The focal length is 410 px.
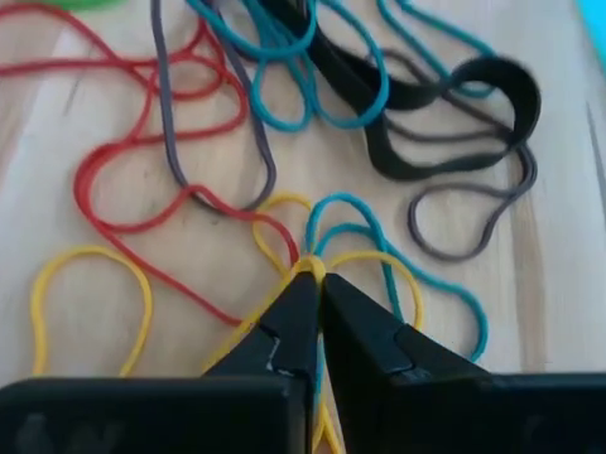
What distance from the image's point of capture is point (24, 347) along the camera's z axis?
111 mm

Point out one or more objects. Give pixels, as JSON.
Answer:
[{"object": "yellow band", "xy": [347, 262]}]

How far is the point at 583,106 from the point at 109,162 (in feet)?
0.661

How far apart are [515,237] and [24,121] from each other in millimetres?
178

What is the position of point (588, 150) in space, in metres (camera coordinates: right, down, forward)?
(0.123, -0.033, 0.180)

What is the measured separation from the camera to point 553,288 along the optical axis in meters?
0.154

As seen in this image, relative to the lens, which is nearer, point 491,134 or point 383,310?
point 383,310

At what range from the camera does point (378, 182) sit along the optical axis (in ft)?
0.499

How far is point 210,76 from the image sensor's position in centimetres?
15.1

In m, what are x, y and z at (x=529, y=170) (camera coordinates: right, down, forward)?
(0.091, -0.023, 0.167)

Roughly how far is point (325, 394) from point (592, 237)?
0.410ft

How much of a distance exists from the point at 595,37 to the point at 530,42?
0.036 metres

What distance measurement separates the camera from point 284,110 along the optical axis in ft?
0.501

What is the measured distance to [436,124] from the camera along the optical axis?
0.166 metres

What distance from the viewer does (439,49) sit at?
180 mm

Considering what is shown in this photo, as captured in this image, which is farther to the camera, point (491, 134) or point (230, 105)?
point (491, 134)

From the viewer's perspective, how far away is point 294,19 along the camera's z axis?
152mm

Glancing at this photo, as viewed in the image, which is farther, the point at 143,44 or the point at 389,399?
the point at 143,44
